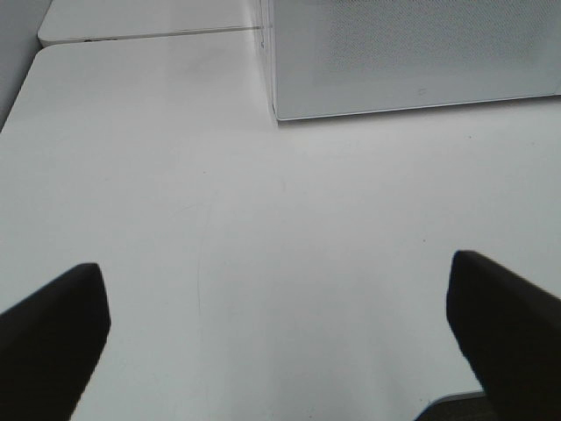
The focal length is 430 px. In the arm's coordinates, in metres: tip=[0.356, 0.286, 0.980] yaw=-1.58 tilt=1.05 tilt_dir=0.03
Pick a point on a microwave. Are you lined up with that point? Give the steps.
Microwave: at (413, 57)
Spot straight below the gripper: below the image
Gap right in the image: about 0.145 m
Gap up in the image: about 0.380 m
Image right, in the arm's axes = (cos(yaw), sin(yaw)) = (cos(-1.58), sin(-1.58)) = (-0.009, -1.000)
Image up, in the arm's axes = (-sin(yaw), cos(yaw)) = (1.000, -0.009)
Move = gap right * image right + gap up * image up = 0.145 * (-0.009, -1.000) + 0.380 * (1.000, -0.009) = (0.379, -0.148) m
Goal = tip + move = (0.356, 0.286) + (0.379, -0.148) = (0.735, 0.138) m
Distance to move = sqrt(0.379^2 + (-0.148)^2) = 0.407 m
Lined up (within 0.02 m)? 0.407 >= 0.02, so no
